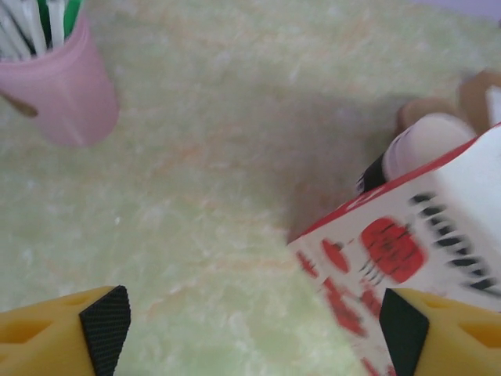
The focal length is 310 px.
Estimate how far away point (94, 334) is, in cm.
7.5
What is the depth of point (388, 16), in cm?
58.8
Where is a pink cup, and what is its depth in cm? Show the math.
Position in the image: (63, 89)
Edge pixels: (26, 115), (104, 69)
Span in pixels = sqrt((104 - 26)^2 + (115 - 69)^2) = 91 px
Actual span ≈ 9.4 cm
Distance from the camera = focal length * actual span / span in pixels = 310 * 9.4 / 91 = 32.0 cm
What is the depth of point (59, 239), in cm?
35.8
